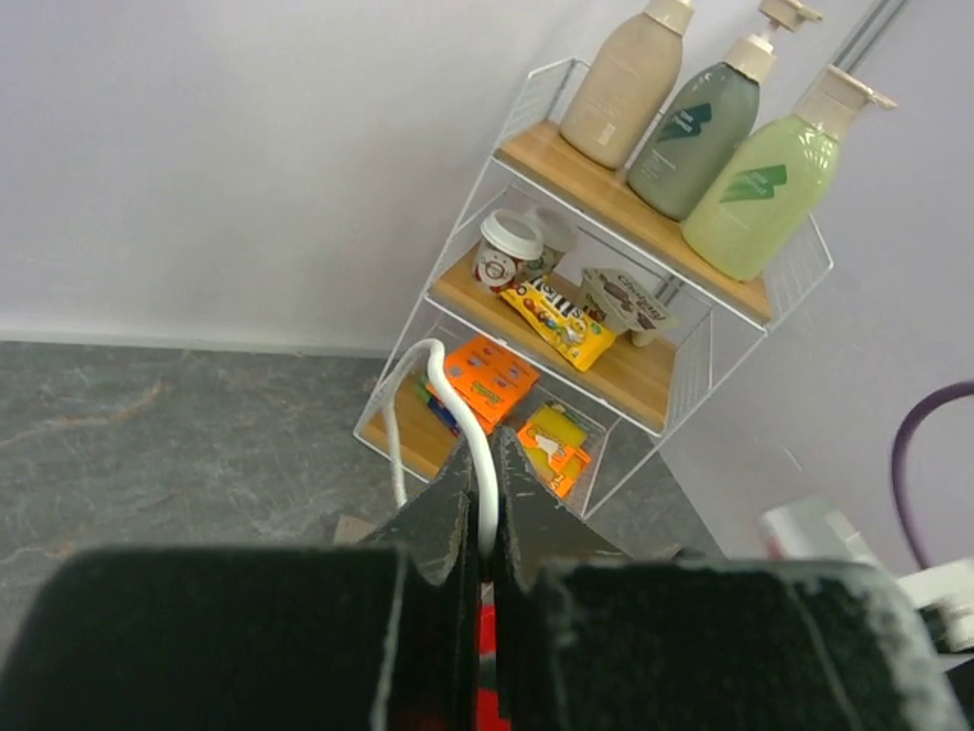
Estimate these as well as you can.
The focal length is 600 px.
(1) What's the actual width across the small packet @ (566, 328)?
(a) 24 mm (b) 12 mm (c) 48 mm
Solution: c
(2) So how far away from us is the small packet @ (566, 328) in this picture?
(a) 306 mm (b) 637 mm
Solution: b
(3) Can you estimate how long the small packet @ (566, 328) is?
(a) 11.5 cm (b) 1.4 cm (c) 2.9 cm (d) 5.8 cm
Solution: a
